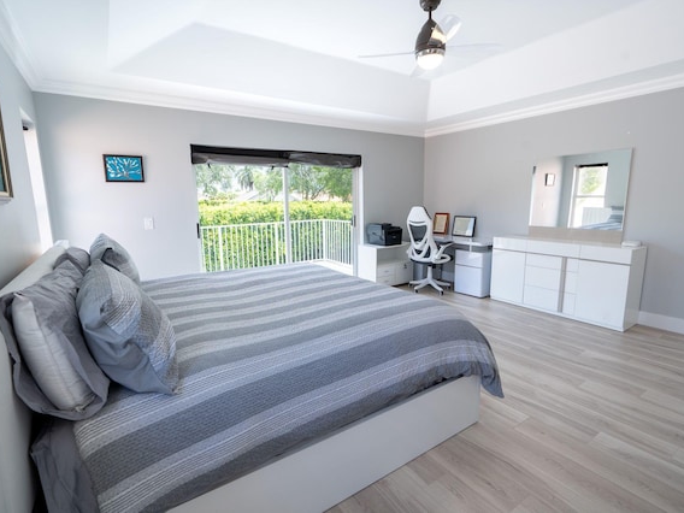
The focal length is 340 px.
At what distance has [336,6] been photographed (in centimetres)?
235

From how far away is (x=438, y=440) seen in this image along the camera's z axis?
6.25 feet

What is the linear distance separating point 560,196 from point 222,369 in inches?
167

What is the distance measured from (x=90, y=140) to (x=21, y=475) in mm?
2974

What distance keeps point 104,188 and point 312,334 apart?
2745 millimetres

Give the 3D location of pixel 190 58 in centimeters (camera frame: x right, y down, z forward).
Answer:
(-123, -161, 270)

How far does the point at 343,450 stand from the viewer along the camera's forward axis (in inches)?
59.0

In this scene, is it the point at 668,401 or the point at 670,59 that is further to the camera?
the point at 670,59

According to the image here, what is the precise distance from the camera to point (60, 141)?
2.87 meters

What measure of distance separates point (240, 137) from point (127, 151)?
1.13m

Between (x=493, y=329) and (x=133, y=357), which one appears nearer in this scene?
(x=133, y=357)

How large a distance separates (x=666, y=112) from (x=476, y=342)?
3205 millimetres

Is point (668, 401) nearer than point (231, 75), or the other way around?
point (668, 401)

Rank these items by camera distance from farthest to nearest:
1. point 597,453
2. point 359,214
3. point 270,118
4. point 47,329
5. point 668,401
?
point 359,214 → point 270,118 → point 668,401 → point 597,453 → point 47,329

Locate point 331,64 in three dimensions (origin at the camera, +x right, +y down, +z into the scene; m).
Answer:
(-0.10, -1.85, 3.24)

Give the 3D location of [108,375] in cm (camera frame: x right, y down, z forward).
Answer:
(-82, 42, 116)

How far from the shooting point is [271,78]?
3.11 m

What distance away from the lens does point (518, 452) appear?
186 cm

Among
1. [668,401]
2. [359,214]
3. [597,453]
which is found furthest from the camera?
[359,214]

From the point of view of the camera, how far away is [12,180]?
6.19 ft

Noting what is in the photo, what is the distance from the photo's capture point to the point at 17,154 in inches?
81.8

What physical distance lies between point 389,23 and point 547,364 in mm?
2978

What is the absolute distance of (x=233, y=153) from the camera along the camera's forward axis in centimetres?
369
